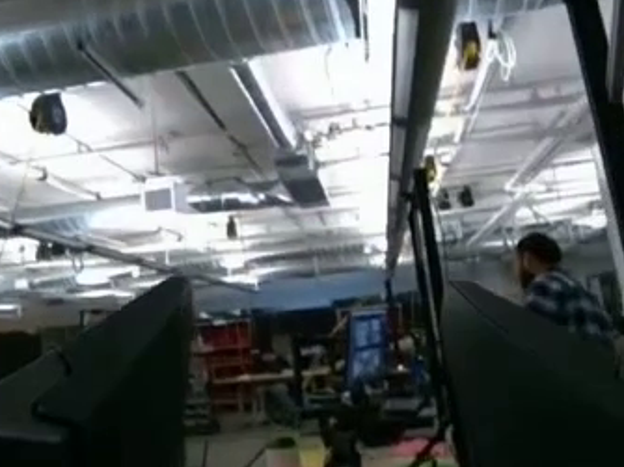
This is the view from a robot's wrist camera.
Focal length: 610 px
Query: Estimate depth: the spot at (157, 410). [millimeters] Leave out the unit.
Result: 84
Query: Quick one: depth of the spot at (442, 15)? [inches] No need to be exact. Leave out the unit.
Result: 81
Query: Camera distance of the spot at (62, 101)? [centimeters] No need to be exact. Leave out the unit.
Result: 416
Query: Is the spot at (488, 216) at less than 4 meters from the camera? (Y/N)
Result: N
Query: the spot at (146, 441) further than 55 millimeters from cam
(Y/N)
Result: Y
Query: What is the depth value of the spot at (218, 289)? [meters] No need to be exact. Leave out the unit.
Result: 6.17
